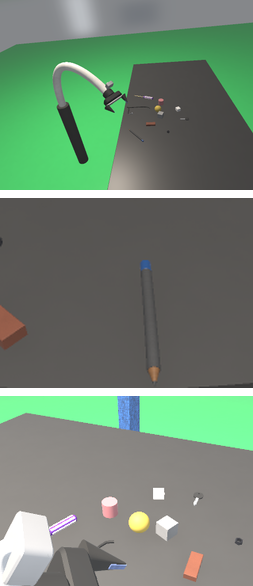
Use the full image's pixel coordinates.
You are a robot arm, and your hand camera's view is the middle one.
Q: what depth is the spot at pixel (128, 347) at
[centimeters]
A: 29.2 centimeters
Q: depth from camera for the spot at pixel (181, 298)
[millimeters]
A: 330 millimeters
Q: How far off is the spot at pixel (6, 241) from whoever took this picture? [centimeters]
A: 39.5 centimeters
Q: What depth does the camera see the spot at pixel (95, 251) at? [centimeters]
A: 37.9 centimeters
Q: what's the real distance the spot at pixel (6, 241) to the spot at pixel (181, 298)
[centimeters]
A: 18.7 centimeters
